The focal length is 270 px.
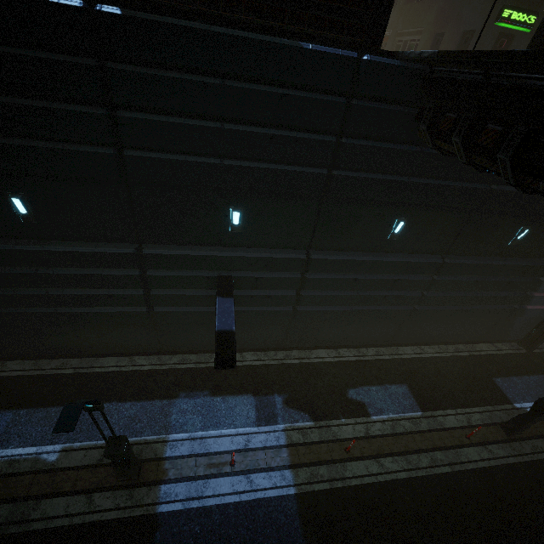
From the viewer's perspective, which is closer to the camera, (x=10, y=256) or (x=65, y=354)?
(x=10, y=256)

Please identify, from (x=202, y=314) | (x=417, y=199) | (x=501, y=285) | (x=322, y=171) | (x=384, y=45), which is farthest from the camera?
(x=384, y=45)

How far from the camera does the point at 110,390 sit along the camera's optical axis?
1119 cm

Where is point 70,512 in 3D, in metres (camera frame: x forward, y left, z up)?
(8.22, 6.10, -7.28)

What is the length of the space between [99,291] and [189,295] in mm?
3159

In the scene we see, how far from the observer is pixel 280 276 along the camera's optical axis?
1068 cm

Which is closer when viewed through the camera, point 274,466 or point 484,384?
point 274,466

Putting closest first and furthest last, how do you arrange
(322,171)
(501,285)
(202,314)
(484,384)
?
(322,171) → (202,314) → (501,285) → (484,384)

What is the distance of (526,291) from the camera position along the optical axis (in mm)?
13453

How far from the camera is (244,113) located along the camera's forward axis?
7.03 meters

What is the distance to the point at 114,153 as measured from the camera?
23.7 ft

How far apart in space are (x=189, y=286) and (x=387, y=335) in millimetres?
10586

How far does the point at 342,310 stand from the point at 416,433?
19.4 feet

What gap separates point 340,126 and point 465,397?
13.8 metres

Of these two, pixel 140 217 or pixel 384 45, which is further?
pixel 384 45

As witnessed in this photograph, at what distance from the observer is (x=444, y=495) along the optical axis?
988 cm

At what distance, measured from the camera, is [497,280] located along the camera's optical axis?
41.5 feet

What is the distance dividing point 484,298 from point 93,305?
17.5 meters

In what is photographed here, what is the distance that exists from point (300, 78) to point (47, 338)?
1338cm

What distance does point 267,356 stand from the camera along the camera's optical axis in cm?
1348

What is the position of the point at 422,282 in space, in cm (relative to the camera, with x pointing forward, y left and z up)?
(1201, -662, -47)

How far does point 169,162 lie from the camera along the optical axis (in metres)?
7.52

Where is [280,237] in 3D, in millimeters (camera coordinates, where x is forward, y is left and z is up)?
(9789, -321, 1239)
